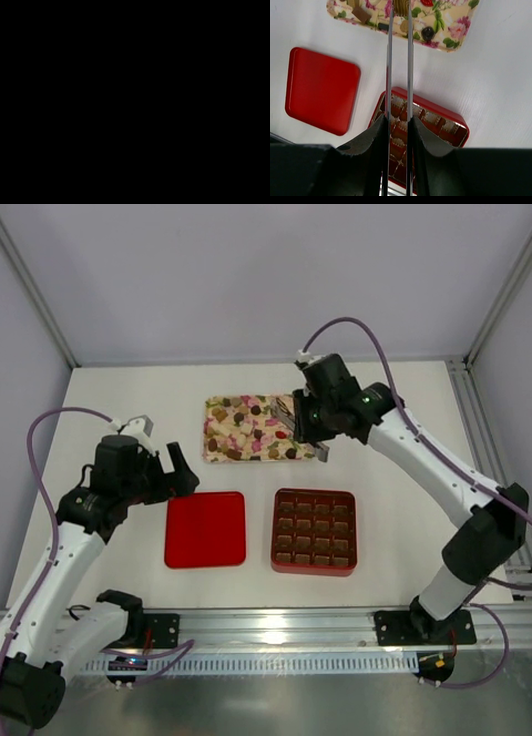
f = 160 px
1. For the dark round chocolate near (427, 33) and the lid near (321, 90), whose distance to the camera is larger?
The lid.
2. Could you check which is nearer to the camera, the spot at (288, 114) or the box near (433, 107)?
The box near (433, 107).
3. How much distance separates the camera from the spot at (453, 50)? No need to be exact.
306mm.
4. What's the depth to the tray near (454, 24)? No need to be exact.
307mm.
